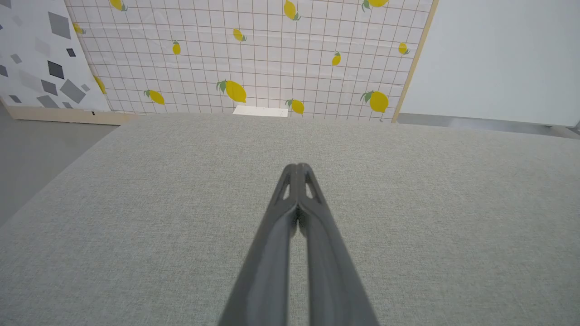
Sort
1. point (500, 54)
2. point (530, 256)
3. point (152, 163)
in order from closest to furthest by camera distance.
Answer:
point (530, 256)
point (152, 163)
point (500, 54)

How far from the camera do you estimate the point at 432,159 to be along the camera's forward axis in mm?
328

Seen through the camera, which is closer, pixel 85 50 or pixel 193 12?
pixel 193 12

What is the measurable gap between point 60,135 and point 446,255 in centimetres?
143.1

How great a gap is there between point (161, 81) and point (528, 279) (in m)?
1.106

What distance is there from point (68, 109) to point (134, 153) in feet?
3.447

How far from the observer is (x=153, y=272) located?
0.185m

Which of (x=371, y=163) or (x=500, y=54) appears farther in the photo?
(x=500, y=54)

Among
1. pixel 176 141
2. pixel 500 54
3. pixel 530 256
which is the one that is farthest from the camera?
pixel 500 54

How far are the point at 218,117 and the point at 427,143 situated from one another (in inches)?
15.02

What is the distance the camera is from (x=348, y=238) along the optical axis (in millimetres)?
216

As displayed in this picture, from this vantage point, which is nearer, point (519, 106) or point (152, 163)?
point (152, 163)

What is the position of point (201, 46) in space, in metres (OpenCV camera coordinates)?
(-0.319, -0.399, 0.806)

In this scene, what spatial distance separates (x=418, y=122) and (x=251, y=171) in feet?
3.819

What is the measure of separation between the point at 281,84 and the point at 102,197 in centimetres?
74.2

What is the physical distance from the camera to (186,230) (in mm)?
218

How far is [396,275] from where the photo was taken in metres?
0.190

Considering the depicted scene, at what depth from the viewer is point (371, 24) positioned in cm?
74.9

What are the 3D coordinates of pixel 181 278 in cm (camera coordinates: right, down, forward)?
(-9.0, 10.5, 18.2)

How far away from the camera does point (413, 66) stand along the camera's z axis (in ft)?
2.712

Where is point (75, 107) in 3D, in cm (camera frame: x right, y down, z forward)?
(-97.6, -21.7, 97.3)

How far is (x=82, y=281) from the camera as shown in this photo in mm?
176

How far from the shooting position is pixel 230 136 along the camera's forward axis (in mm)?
359
